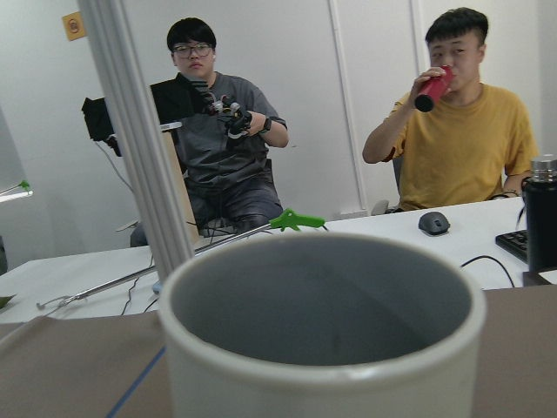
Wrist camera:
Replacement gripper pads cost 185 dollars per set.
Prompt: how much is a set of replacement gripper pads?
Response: A set costs 185 dollars.

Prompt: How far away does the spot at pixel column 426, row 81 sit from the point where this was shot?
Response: around 128.7 centimetres

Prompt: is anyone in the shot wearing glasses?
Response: Yes, the person on the left is wearing glasses.

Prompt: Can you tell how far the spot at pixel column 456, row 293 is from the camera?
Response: around 12.1 centimetres

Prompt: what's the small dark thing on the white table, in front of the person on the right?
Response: It's a black computer mouse.

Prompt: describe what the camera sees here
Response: A large pale cup fills the foreground, with two people sitting behind a white table, one in dark clothes with a device on his hand and the other in a yellow T-shirt drinking from a red container.

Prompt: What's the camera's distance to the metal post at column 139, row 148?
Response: around 60.4 centimetres

